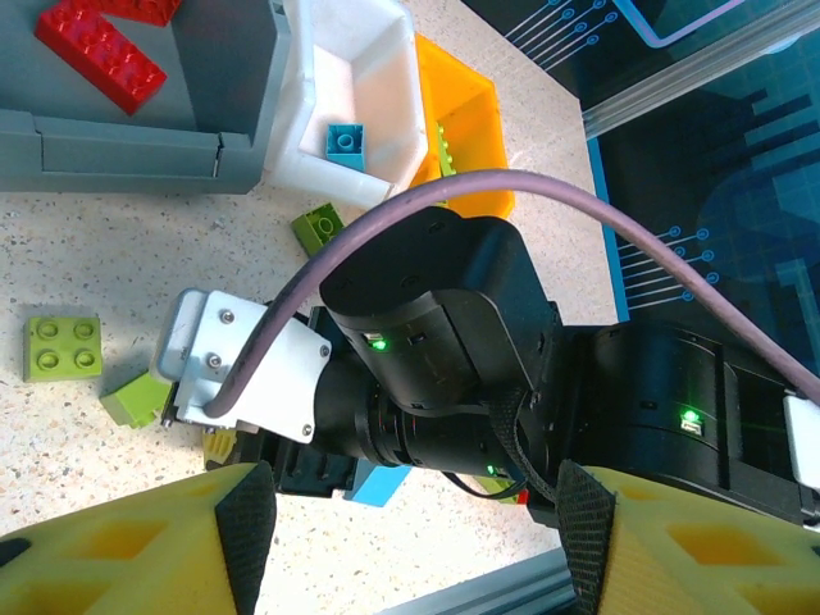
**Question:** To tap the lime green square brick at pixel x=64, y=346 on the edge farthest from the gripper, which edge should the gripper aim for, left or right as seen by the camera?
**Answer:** left

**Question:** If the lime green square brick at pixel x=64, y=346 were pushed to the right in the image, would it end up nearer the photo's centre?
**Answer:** yes

